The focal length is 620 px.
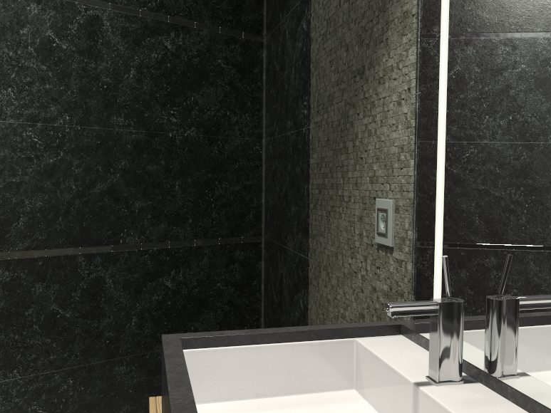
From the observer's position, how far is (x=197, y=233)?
11.0 ft

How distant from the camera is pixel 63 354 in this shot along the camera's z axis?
2.95 metres

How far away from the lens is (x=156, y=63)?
3.17 metres

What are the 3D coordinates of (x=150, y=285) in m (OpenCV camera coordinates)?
(-0.62, 0.40, 3.20)

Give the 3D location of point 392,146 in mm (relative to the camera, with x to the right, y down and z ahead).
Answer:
(324, -167, 1702)

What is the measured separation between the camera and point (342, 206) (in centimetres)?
214

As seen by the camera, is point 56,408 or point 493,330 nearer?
point 493,330

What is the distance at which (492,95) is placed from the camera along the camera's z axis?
1.11 m

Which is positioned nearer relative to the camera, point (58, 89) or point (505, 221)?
point (505, 221)

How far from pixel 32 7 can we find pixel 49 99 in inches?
15.1

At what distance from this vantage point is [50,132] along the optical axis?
2883 mm

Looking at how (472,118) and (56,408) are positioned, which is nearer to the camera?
(472,118)

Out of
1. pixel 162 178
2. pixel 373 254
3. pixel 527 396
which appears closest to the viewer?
pixel 527 396

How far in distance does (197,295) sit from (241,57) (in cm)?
131

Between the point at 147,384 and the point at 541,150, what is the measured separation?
268 centimetres

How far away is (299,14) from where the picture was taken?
110 inches

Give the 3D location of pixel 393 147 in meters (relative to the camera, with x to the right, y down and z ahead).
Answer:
(0.32, -0.16, 1.69)

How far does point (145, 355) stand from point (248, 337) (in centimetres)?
190

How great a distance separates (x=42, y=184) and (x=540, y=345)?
241cm

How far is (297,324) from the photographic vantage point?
2.80 metres

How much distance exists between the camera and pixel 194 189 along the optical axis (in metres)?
3.33

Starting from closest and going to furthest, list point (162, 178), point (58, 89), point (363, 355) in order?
point (363, 355), point (58, 89), point (162, 178)

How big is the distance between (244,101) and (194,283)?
1026 millimetres
